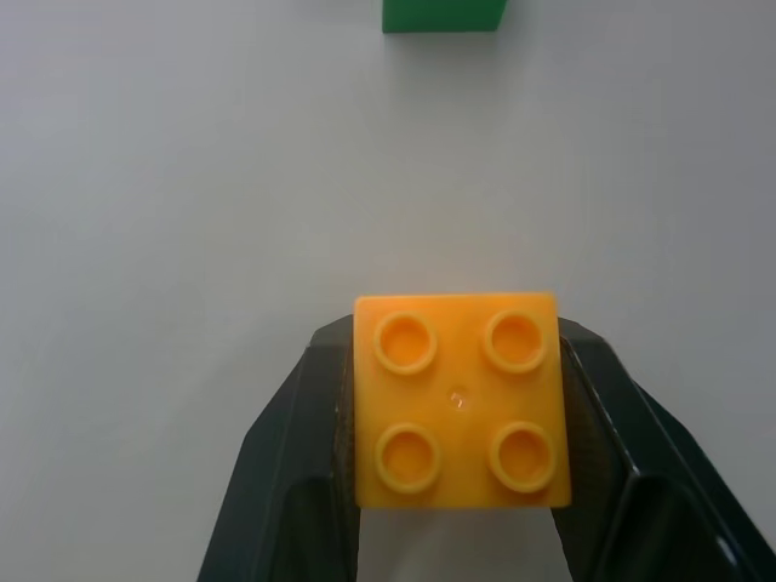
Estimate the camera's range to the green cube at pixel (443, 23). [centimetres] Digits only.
12.3
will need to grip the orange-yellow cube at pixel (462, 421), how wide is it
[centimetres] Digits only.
3.2
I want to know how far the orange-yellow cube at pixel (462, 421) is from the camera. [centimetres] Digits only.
7.2
